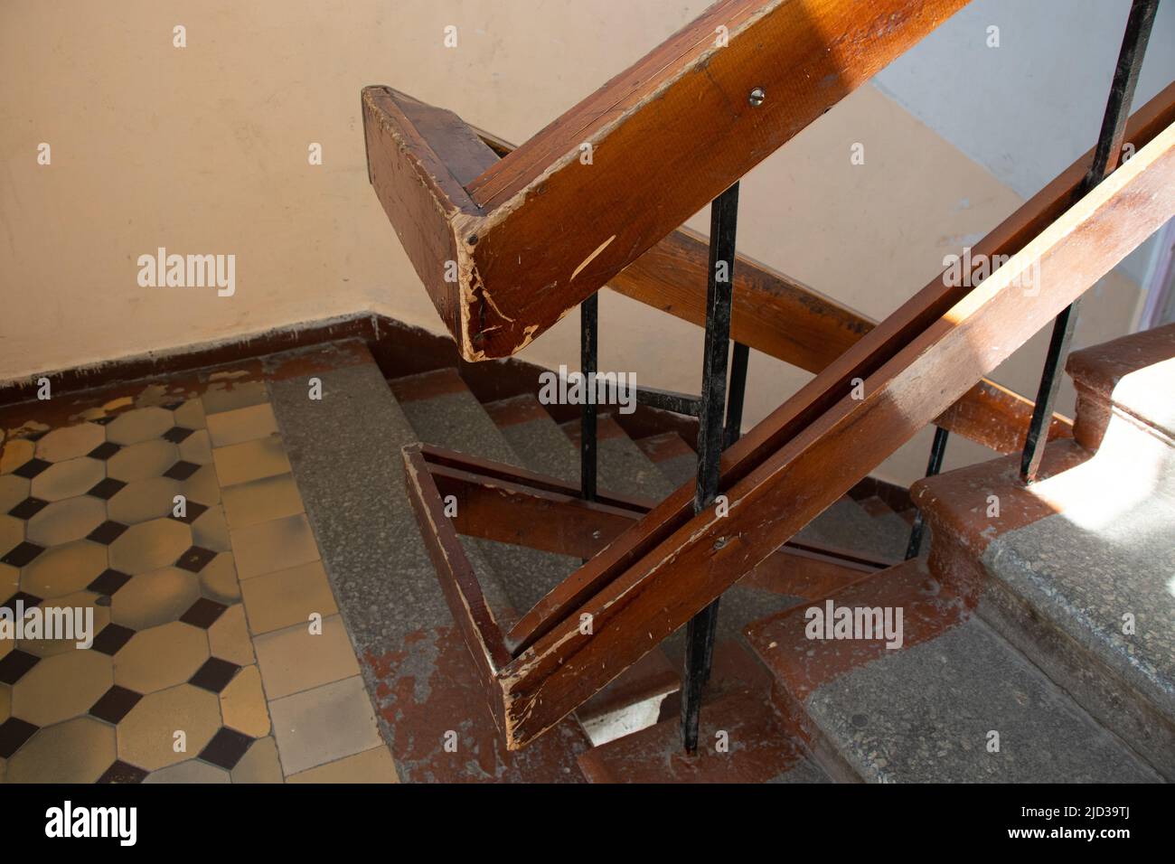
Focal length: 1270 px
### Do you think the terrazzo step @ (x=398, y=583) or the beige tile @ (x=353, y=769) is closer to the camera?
the beige tile

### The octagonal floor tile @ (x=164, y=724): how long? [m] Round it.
0.17 metres

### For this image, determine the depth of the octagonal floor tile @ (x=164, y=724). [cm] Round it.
193 centimetres

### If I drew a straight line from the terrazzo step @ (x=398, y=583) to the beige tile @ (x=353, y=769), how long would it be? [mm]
381 millimetres

